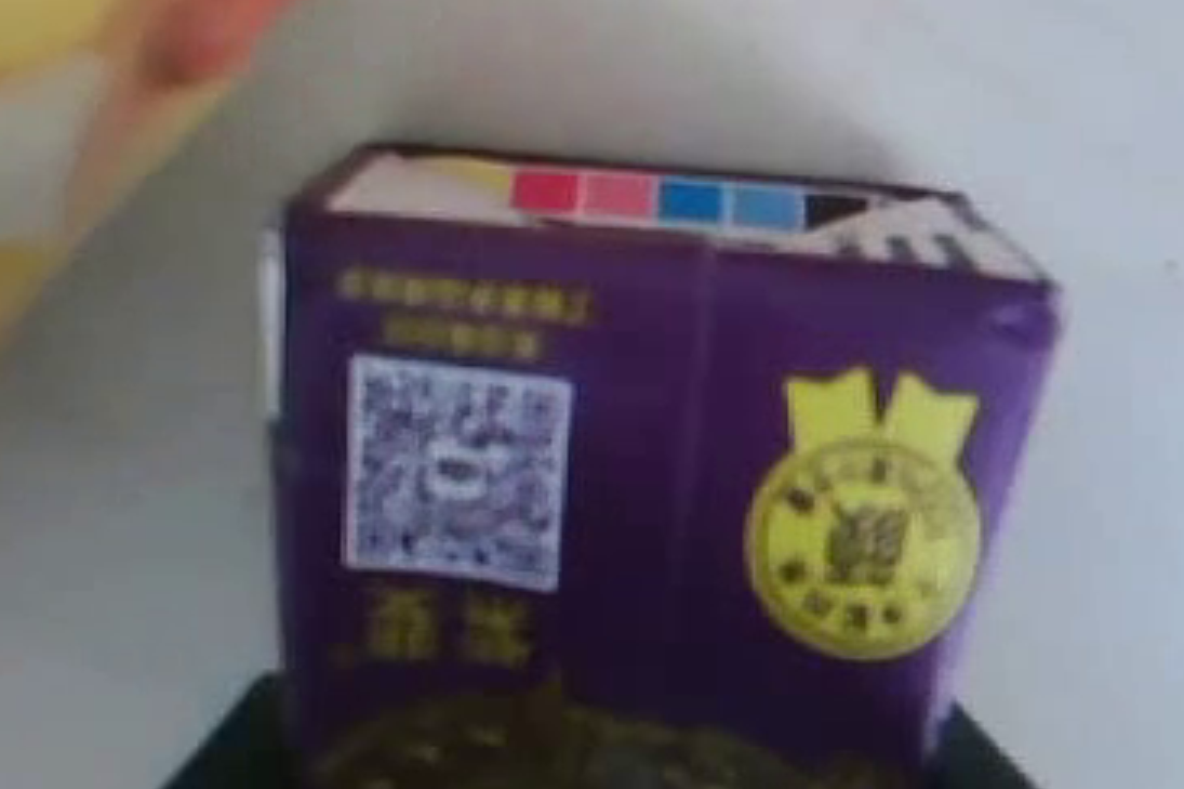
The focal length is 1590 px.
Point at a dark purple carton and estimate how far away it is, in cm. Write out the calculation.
Pixel: (650, 599)
Edge pixels: (287, 680), (945, 680)
Apparent size = 945 - 287 = 658 px
Actual size ≈ 3.7 cm
Distance from the camera = focal length * actual size / apparent size = 1590 * 3.7 / 658 = 8.9 cm
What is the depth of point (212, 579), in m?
0.134
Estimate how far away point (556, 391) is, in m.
0.083
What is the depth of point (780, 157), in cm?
12.2
